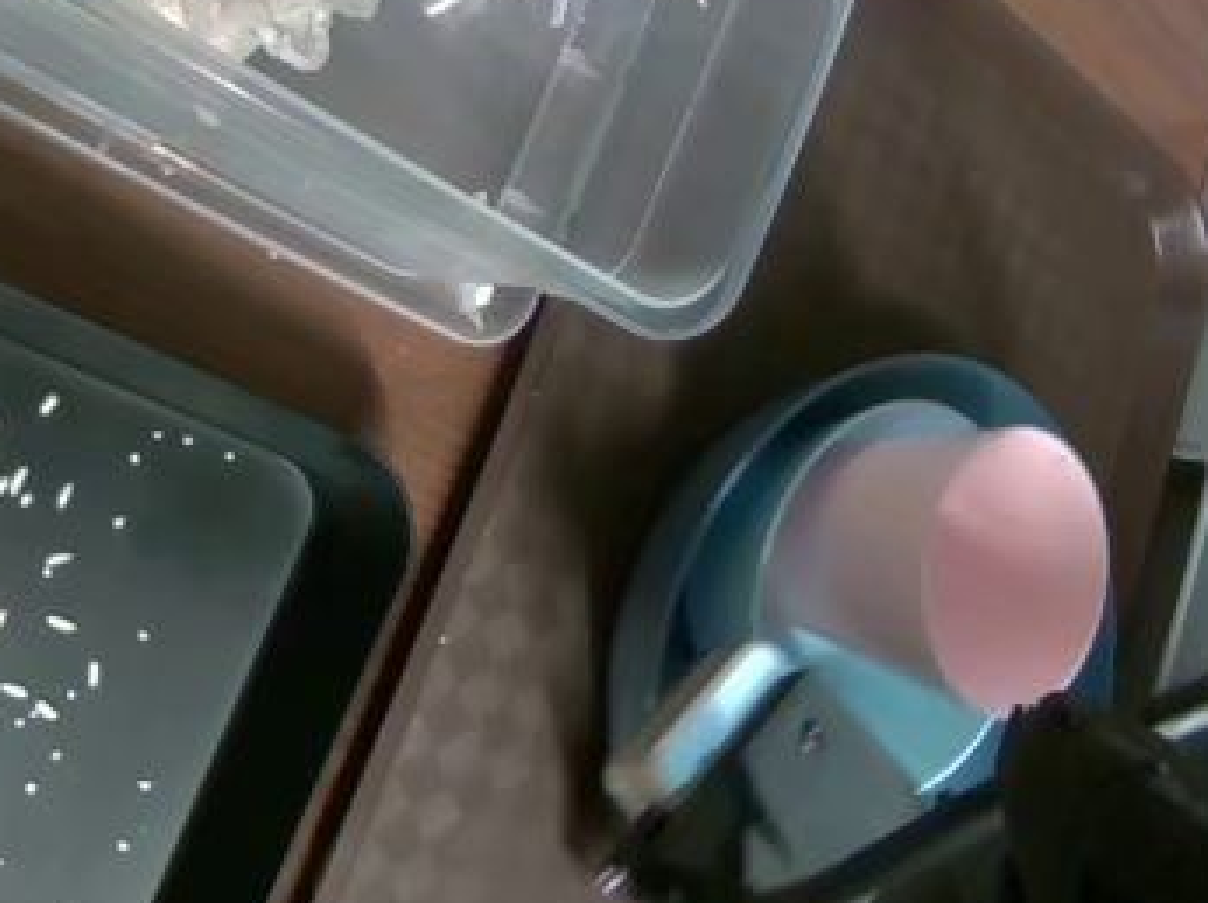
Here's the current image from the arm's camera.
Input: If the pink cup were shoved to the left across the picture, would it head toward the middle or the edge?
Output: the middle
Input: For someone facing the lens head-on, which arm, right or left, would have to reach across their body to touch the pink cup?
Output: right
